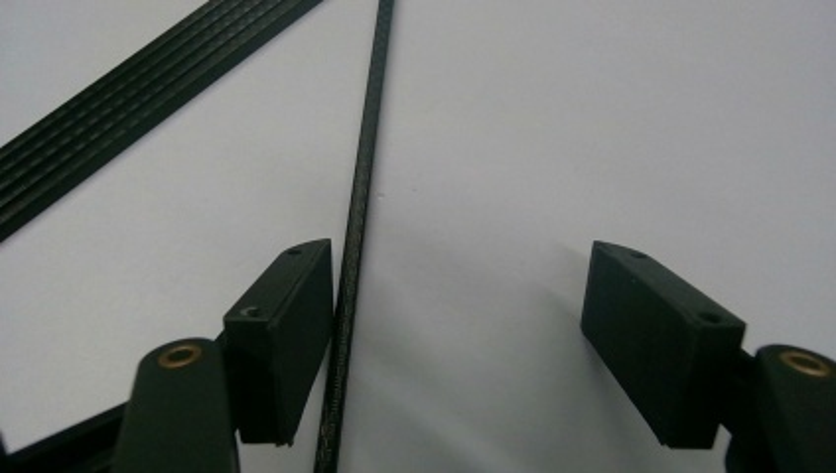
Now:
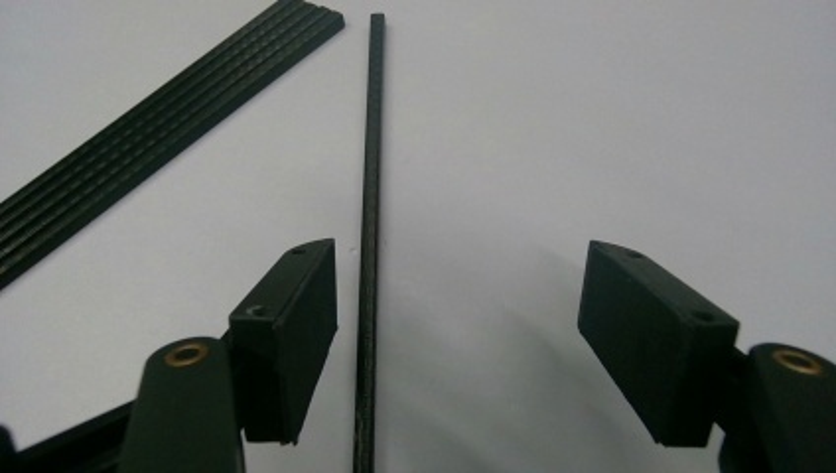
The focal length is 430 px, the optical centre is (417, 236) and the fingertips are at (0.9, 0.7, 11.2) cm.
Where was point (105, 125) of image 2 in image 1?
[83, 87]
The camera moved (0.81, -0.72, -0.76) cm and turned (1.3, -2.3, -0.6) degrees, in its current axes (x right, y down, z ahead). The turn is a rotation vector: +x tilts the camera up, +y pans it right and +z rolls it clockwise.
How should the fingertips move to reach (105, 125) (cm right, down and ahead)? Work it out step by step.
Same point in image 1: (83, 87)
Lens distortion: small
Corrected for the turn = (83, 87) rotated by (-1.3, 2.3, 0.6) degrees = (114, 99)
Parallax in y = 99 - 125 = -26 px
Pixels from centre = 99 - 236 = -137 px
Depth = (focal length * move down - pixels from centre * move ahead) / parallax = (430 * (-0.72) - (-137) * (-0.76)) / (-26) = (-309.6 - 104.12) / (-26) = -413.72 / (-26) = 15.9 cm
Right of the camera ≈ -11.7 cm
Down from the camera ≈ -4.2 cm
Offset = (right, down, depth) - fingertips = (-11.7, -4.2, 15.9) - (0.9, 0.7, 11.2) = (-12.6, -4.9, 4.7) cm
Is that point where the fingertips would close? no
